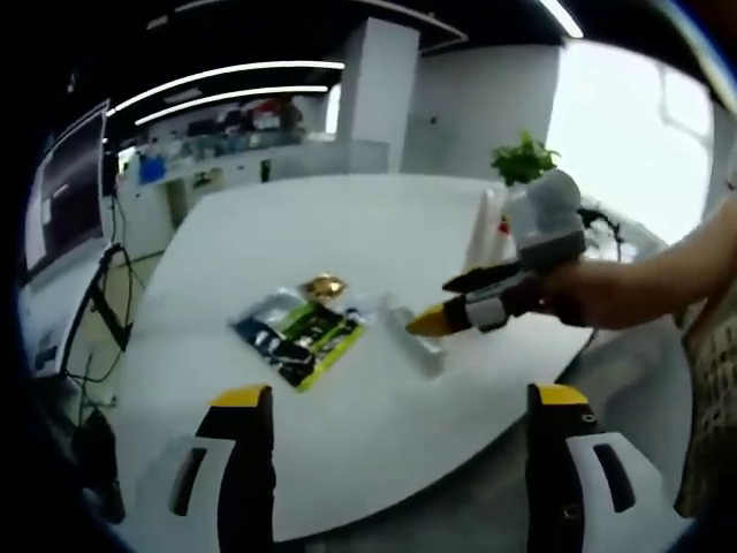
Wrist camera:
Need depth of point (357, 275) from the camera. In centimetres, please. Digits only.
40.8
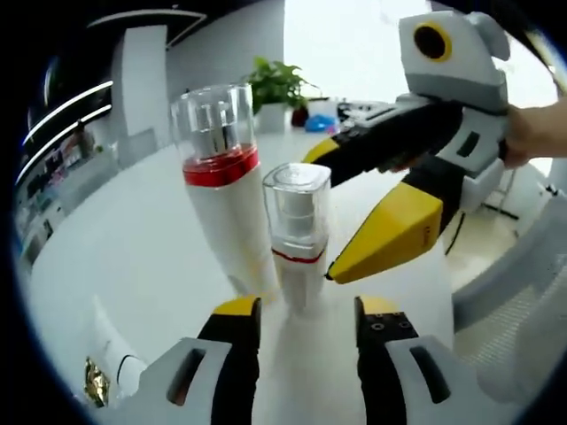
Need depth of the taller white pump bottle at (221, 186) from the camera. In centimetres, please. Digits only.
8.5
